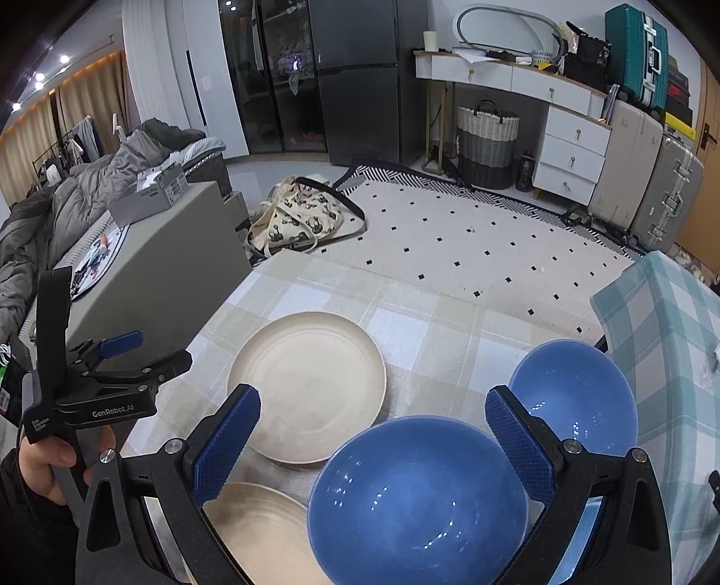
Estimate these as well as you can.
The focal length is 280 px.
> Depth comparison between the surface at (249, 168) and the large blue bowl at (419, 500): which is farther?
the surface at (249, 168)
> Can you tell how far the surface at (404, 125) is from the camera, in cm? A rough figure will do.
126 centimeters
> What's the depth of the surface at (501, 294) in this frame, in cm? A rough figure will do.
86 centimeters
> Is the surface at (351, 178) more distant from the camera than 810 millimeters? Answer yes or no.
yes
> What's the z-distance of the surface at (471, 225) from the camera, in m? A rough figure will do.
1.10 meters
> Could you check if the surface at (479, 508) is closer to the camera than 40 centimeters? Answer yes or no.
yes
